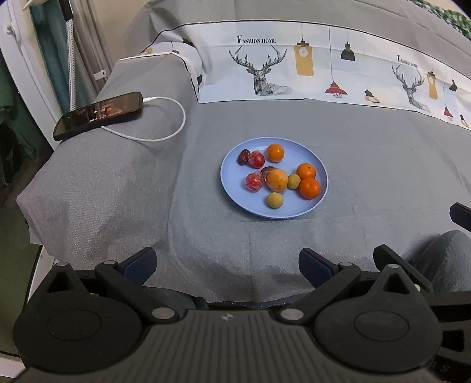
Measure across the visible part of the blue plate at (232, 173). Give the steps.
True span ~ 20.0 cm
Edges: (220, 178), (328, 178)
Span in the image = 328 - 220 = 108 px
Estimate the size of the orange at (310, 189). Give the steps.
True span ~ 3.7 cm
Edges: (306, 178), (313, 198)
Span in the image = sqrt((313 - 306)**2 + (198 - 178)**2) = 21 px
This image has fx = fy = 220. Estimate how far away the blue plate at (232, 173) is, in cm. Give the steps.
Distance = focal length * true span / span in the image = 220 * 20.0 / 108 = 40.7 cm
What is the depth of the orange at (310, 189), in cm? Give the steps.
Distance = focal length * true span / span in the image = 220 * 3.7 / 21 = 38.8 cm
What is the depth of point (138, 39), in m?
0.597
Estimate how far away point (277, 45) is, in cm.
58.4
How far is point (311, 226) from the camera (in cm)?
34.7
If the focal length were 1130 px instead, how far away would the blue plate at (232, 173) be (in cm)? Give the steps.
Distance = focal length * true span / span in the image = 1130 * 20.0 / 108 = 209.3 cm
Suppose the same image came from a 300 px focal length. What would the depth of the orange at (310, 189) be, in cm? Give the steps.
Distance = focal length * true span / span in the image = 300 * 3.7 / 21 = 52.9 cm
